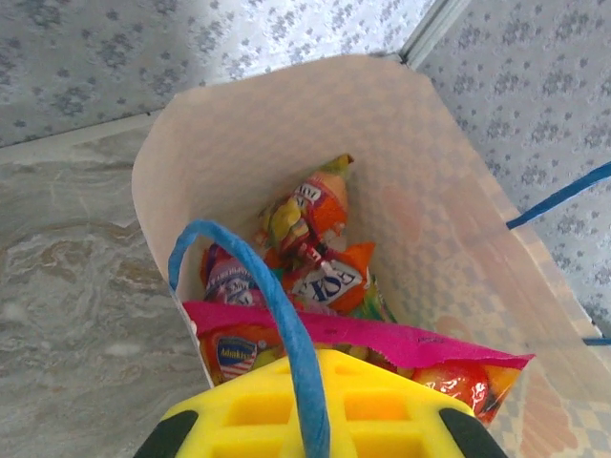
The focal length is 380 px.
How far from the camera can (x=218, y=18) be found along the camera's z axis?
45.6cm

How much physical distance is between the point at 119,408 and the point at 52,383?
6.9cm

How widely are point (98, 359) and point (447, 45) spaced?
80.5cm

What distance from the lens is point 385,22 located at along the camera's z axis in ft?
2.208

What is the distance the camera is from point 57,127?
1.519 ft

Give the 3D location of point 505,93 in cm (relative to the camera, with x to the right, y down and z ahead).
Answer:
(37.1, -25.8, 70.4)

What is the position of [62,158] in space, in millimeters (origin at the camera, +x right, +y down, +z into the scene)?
(-299, -85, 447)

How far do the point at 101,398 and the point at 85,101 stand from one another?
34.2 cm

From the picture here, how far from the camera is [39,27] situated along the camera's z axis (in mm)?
348

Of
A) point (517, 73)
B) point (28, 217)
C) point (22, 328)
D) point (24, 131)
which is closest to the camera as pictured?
point (22, 328)

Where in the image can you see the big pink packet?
(382, 340)

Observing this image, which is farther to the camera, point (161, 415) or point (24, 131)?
point (24, 131)

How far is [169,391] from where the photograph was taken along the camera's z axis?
0.396 m

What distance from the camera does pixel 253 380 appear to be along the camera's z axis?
0.073m

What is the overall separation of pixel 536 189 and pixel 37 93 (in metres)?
0.812

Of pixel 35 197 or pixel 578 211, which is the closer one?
pixel 35 197

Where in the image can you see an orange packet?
(324, 196)

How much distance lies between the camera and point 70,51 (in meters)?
0.385

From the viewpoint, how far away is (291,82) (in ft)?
0.749
